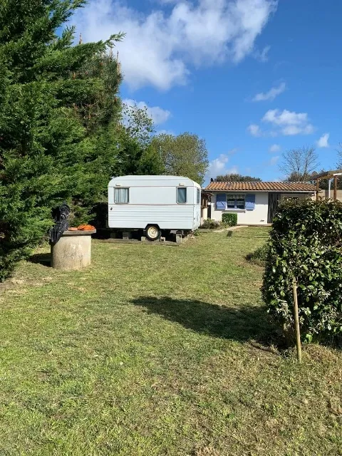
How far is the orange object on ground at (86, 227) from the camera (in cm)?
791.8
